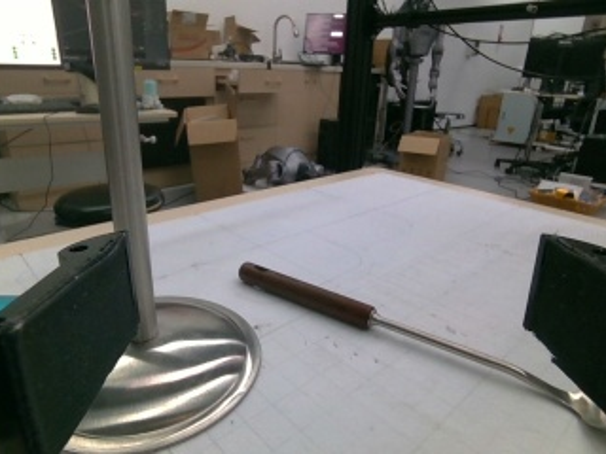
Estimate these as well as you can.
Roughly how much farther back than the surface at (213, 33) is the surface at (400, 48)?
a) 1.65 m
b) 0.57 m
c) 2.79 m
d) 0.97 m
d
i need the depth for the surface at (38, 222)
a) 4.23 m
b) 2.14 m
b
Has the surface at (360, 199) got more than 0.5 m of space between it and the camera?
a) Yes
b) No
a
Quick one: the surface at (500, 176) or the surface at (366, 34), which is farther out from the camera?
a) the surface at (366, 34)
b) the surface at (500, 176)
b
How far off is the surface at (550, 38) from whoever took this picture?
a) 1.98 m
b) 3.43 m
c) 5.94 m
b
How distant is the surface at (213, 33) from the surface at (500, 176)?
a) 1.25 m
b) 5.69 m
c) 2.67 m
d) 12.13 m
c
